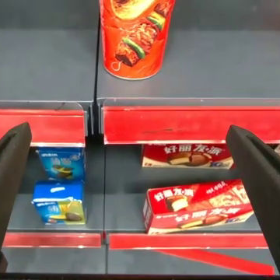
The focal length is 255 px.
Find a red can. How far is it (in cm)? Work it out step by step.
Position in the image: (135, 39)
Edge pixels: (103, 39), (166, 39)
Apparent size = 166 - 103 = 63 px
True size ≈ 6.0 cm
Depth = focal length × true size / apparent size = 255 × 6.0 / 63 = 24.3 cm
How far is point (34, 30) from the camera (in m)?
0.32
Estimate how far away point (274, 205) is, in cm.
8.7
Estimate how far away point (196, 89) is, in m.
0.25
